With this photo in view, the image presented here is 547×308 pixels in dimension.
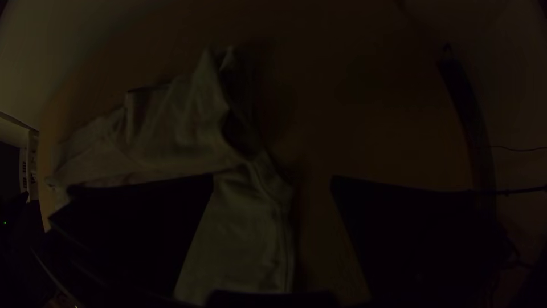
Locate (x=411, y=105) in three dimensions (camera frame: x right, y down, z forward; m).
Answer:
(0.180, -0.033, 0.207)

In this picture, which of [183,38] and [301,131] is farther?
[183,38]

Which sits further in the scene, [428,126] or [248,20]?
[248,20]

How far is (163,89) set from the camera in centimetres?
25.0

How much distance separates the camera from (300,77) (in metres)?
0.233

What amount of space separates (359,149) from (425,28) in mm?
270

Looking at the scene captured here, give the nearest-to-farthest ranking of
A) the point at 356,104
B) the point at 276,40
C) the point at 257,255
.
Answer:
the point at 257,255 → the point at 356,104 → the point at 276,40

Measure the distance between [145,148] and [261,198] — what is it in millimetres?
165

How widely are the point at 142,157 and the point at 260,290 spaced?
22.6cm

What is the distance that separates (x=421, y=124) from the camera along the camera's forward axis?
0.657 feet

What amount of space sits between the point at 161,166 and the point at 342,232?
228 mm

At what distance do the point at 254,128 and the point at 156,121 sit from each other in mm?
135

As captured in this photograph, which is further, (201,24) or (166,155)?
(201,24)

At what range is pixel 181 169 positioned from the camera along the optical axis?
0.213 metres

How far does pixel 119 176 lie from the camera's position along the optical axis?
22.2cm

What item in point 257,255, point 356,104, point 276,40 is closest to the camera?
point 257,255

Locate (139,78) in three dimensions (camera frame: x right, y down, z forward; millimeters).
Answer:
(-226, -88, 270)

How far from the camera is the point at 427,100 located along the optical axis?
20.6 cm

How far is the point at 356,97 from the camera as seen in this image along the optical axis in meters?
0.219

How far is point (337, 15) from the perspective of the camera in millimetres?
252

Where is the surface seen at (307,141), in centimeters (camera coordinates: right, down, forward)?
(3.8, 1.3, 21.4)

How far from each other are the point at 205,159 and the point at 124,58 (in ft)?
0.988

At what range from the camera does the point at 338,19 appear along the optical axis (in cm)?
25.0
